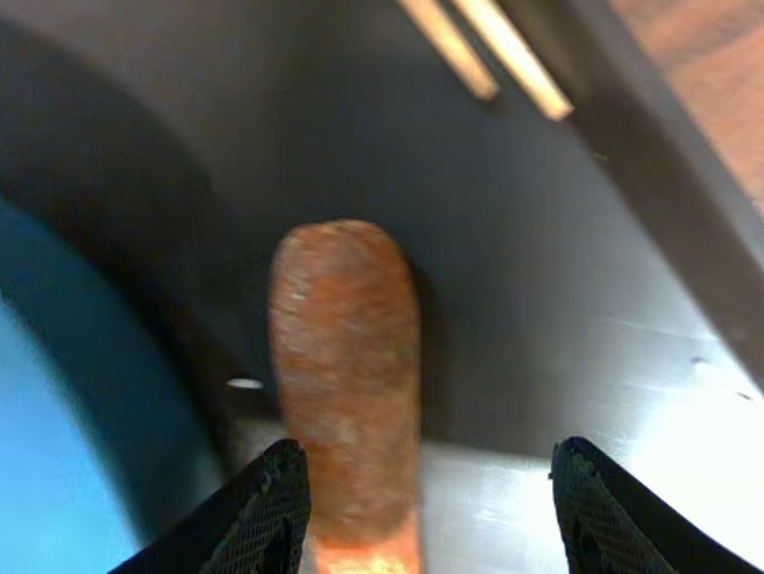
> Calculate the gripper-frame translation, excluding approach, that aligns the gripper with the small orange carrot. Answer in a sentence.
Move 0.013 meters left and 0.019 meters up to align with the small orange carrot.
> Calculate the gripper-frame translation, excluding approach, that aligns the gripper with the brown tray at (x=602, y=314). Answer in a sentence.
Move 0.037 meters right and 0.018 meters up to align with the brown tray.
> how far do the fingers have to go forward to get to the brown tray
Tell me briefly.
About 0.024 meters.
> How far forward is the small orange carrot, measured from the fingertips along where the gripper points? Tell me briefly.
0.006 meters more.
